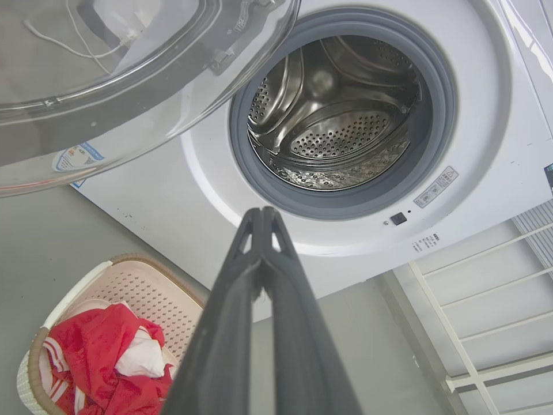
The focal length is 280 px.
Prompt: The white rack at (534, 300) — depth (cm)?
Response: 159.6 cm.

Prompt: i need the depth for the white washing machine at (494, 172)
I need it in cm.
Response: 44.8 cm.

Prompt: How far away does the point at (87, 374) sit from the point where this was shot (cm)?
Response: 38.2 cm.

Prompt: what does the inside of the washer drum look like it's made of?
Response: It looks like shiny, perforated metal, probably stainless steel.

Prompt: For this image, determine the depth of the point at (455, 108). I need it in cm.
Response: 41.4 cm.

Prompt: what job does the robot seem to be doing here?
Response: loading or unloading laundry

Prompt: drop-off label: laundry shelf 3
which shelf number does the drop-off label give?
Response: shelf 3

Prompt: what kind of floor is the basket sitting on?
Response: a plain grey floor

